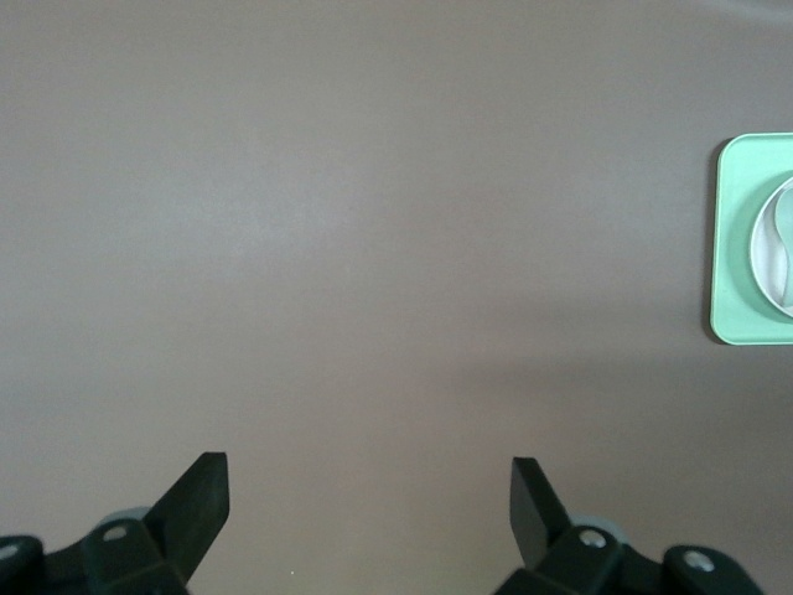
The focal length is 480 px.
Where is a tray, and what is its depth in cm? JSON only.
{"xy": [756, 164], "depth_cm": 59.9}
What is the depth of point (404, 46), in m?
0.598
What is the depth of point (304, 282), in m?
0.628
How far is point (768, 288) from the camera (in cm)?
60.1
